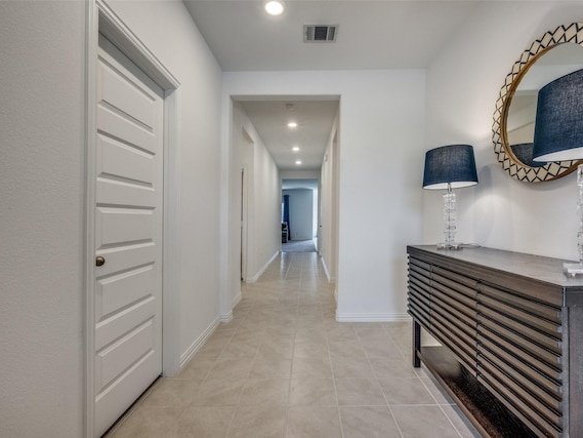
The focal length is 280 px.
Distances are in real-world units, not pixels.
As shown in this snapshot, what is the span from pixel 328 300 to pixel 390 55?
3.00 meters

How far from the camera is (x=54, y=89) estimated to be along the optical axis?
1.06 meters

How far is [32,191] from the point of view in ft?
3.22

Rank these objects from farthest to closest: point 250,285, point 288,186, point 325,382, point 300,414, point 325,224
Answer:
point 288,186
point 325,224
point 250,285
point 325,382
point 300,414

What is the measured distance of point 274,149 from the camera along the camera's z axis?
630 centimetres

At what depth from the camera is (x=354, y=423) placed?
4.99 ft

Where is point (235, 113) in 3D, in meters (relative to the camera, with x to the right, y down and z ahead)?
(-0.69, -1.30, 3.43)

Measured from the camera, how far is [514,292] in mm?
995

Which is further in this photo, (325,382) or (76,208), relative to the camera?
(325,382)

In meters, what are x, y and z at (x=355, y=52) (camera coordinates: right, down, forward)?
(0.62, -1.61, 2.64)

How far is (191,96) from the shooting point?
90.0 inches

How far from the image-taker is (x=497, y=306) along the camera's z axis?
109cm

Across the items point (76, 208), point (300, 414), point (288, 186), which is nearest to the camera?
point (76, 208)

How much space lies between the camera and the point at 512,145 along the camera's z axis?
160 cm

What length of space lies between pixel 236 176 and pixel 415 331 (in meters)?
2.65

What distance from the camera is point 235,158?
3.51m

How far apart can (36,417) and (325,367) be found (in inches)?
64.5

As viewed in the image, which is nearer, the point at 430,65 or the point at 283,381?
the point at 283,381

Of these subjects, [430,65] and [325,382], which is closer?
[325,382]

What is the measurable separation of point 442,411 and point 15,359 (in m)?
2.01

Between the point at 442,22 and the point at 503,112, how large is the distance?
1093 millimetres

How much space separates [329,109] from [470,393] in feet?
11.6

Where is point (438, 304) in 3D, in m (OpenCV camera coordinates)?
(0.89, 0.52, 1.63)
